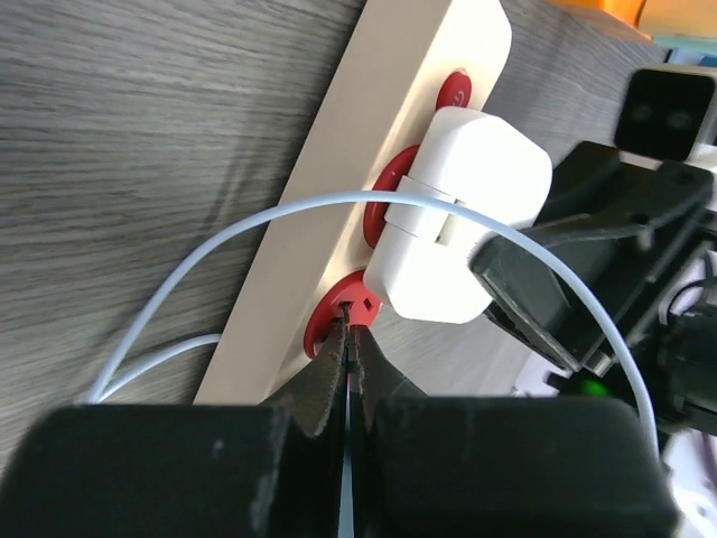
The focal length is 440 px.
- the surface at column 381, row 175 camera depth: 0.13 meters.
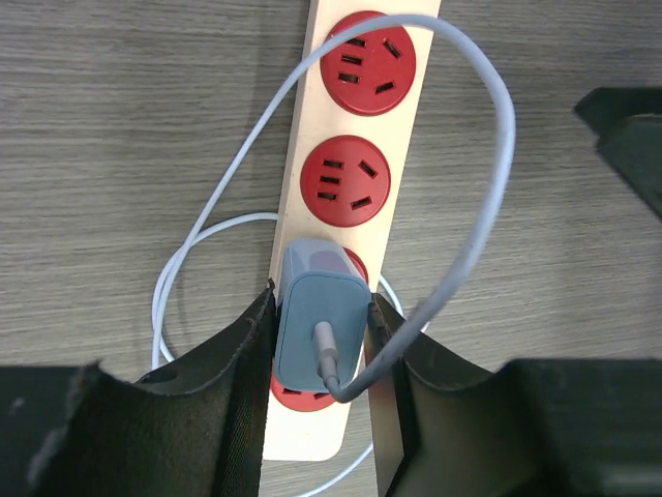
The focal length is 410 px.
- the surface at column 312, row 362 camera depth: 0.13 meters.
